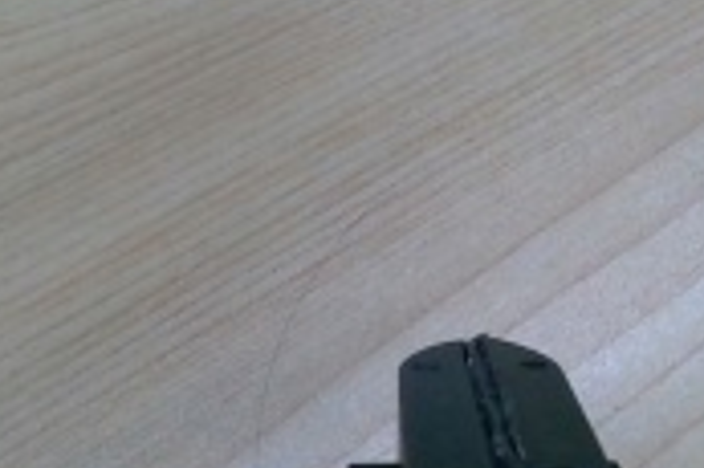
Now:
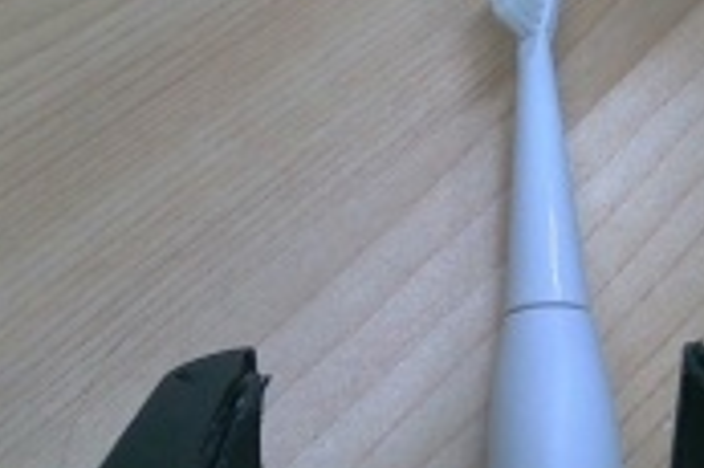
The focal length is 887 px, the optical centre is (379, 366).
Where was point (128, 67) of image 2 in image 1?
out of view
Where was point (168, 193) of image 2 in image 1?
[436, 64]
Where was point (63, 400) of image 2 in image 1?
[289, 273]
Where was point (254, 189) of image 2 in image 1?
[536, 69]
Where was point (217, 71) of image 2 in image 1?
out of view
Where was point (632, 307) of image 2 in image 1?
out of view
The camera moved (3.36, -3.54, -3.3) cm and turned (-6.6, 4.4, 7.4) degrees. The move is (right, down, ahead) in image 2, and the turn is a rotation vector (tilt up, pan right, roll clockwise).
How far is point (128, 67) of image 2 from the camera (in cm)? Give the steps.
Match in image 1: out of view, so can't triangulate
Estimated depth ≈ 18.8 cm
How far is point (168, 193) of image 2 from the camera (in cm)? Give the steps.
Match in image 1: (436, 64)
Lens distortion: small
Corrected for the turn = (436, 64) rotated by (6.6, -4.4, -7.4) degrees = (321, -56)
Parallax in y = -56 - 193 = -249 px
Pixels from centre = -56 - 366 = -422 px
Depth = (focal length · move down - pixels from centre · move ahead) / parallax = (887 · (-3.54) - (-422) · (-3.3)) / (-249) = (-3139.98 - 1392.6) / (-249) = -4532.58 / (-249) = 18.2 cm
